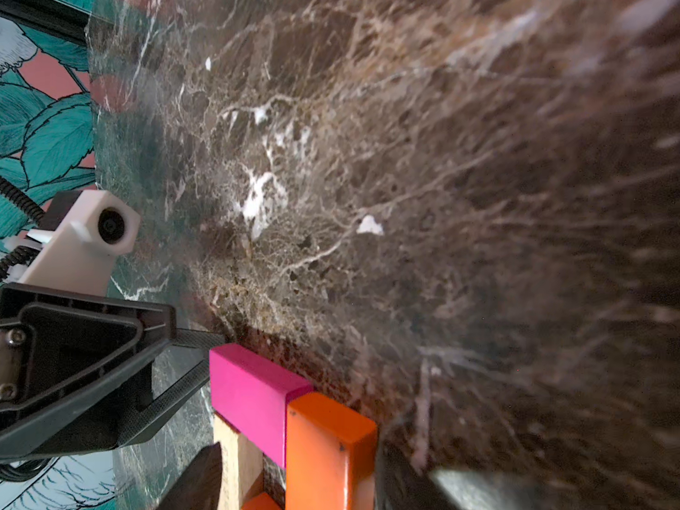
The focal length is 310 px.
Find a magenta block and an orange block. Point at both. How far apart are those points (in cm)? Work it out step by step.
Magenta block: pixel (254, 395), depth ≈ 12.5 cm
Orange block: pixel (327, 458), depth ≈ 9.6 cm
Difference across the image ≈ 2.8 cm
Depth difference = 12.5 - 9.6 = 2.9 cm
Distance = √(difference across the image² + depth difference²) = √(2.8² + 2.9²) = 4.0 cm
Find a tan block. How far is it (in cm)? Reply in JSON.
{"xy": [235, 467], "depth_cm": 14.3}
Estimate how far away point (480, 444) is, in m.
0.076
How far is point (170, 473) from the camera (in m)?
0.263
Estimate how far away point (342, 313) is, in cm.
10.8
